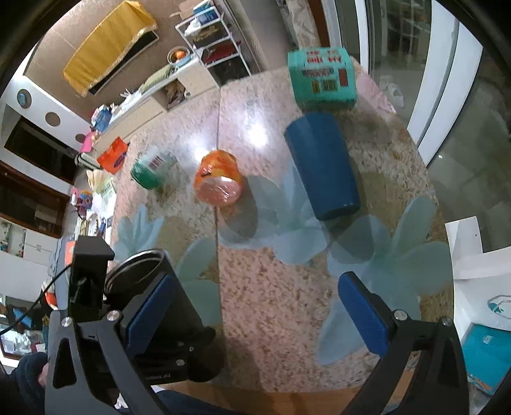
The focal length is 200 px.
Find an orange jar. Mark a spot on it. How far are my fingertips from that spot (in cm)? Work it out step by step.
Where the fingertips would meet: pixel (258, 271), depth: about 12.9 cm
Orange jar: pixel (220, 182), depth: about 23.6 cm
Ahead = object depth - fingertip depth = 23.6 - 12.9 = 10.7 cm
Right of the fingertips: about -4.6 cm
Down from the fingertips: about -7.9 cm
Distance = sqrt(ahead^2 + right^2 + down^2) = sqrt(10.7^2 + (-4.6)^2 + (-7.9)^2) = 14.1 cm
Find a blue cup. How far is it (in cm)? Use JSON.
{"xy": [323, 166], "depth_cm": 19.0}
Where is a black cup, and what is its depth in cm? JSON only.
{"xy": [141, 271], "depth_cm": 16.1}
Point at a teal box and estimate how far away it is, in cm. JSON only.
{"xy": [321, 77], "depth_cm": 20.1}
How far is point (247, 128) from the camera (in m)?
0.316
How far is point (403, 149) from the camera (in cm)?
21.5
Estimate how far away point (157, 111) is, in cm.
157.0
